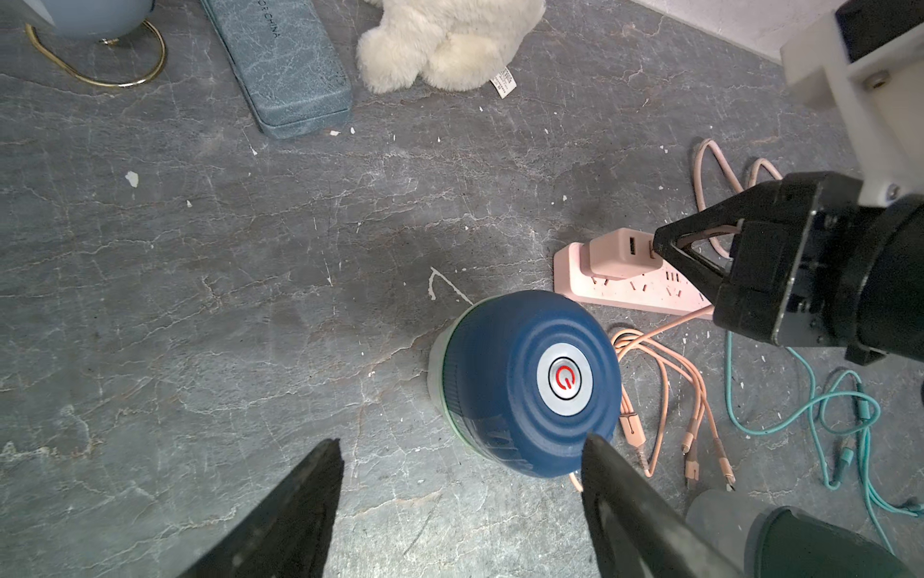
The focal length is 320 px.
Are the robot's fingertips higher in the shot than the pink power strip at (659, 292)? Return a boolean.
False.
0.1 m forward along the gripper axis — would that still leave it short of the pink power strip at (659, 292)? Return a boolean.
true
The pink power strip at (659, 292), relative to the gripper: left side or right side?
Confirmed: right.
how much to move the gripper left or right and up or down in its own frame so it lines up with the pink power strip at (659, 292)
Go 0.181 m to the right and 0.057 m down.
